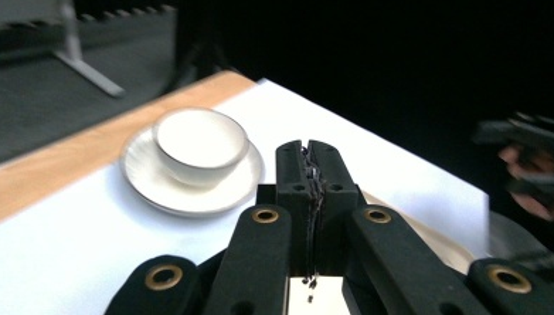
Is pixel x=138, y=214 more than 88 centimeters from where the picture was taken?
nope

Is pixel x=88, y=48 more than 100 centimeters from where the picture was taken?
yep

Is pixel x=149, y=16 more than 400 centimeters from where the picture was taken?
nope

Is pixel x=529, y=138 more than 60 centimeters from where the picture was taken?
nope

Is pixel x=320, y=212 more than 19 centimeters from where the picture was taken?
nope

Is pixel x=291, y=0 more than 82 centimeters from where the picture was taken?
yep

